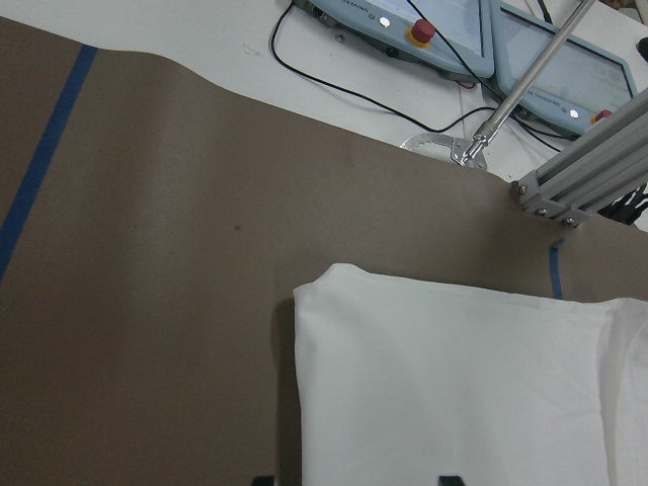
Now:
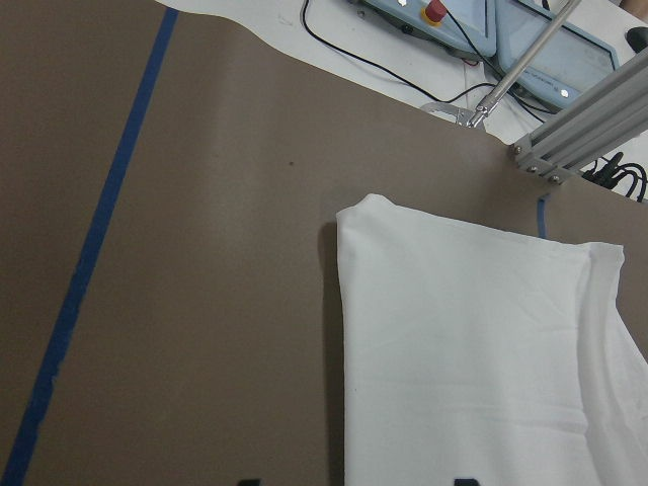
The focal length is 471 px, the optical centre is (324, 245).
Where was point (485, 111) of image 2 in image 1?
[484, 140]
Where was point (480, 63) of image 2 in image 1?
[477, 85]
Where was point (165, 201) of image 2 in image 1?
[61, 294]
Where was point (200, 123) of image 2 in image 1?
[118, 185]
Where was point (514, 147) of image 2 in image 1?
[518, 186]
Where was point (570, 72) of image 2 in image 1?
[579, 90]
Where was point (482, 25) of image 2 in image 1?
[477, 44]
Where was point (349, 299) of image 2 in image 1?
[309, 404]
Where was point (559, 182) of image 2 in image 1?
[574, 225]
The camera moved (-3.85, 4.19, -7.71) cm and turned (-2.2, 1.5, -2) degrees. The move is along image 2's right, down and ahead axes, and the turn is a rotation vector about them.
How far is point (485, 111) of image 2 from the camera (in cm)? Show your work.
In image 1: (484, 140)
Lens distortion: small
Corrected for the turn = (484, 140) rotated by (2.2, -1.5, 2) degrees = (476, 127)
Parallax in y = 127 - 111 = 16 px
Pixels from centre = 127 - 245 = -118 px
Depth = (focal length * move down - pixels from centre * move ahead) / parallax = (471 * 4.19 - (-118) * (-7.71)) / 16 = (1973.49 - 909.78) / 16 = 1063.71 / 16 = 66.5 cm
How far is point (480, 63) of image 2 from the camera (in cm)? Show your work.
In image 1: (477, 85)
Lens distortion: small
Corrected for the turn = (477, 85) rotated by (2.2, -1.5, 2) degrees = (471, 71)
Parallax in x = 471 - 480 = -9 px, too small to triangulate
Depth by eye ~ 75.4 cm
